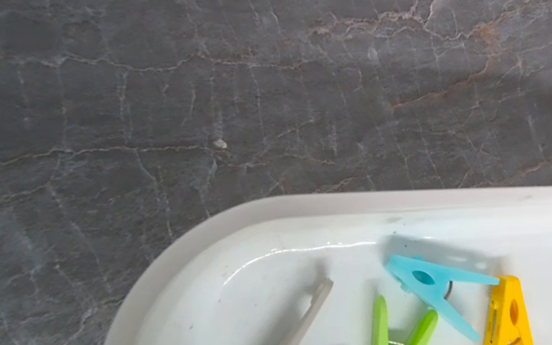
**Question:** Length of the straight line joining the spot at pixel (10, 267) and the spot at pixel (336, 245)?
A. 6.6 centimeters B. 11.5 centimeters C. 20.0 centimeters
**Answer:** B

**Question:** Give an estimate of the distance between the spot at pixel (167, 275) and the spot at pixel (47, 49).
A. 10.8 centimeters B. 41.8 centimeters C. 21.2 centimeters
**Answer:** A

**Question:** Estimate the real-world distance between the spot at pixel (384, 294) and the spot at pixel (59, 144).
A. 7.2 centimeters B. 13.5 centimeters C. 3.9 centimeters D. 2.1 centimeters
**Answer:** B

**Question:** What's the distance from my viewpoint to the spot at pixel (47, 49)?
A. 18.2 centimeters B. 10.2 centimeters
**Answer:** A

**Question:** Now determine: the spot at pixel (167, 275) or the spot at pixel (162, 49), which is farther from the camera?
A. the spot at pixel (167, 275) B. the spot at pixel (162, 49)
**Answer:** B

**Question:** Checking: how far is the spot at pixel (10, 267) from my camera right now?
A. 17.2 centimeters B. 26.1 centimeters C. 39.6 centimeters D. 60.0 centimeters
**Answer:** A

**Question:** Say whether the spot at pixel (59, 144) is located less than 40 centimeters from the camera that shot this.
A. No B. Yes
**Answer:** B

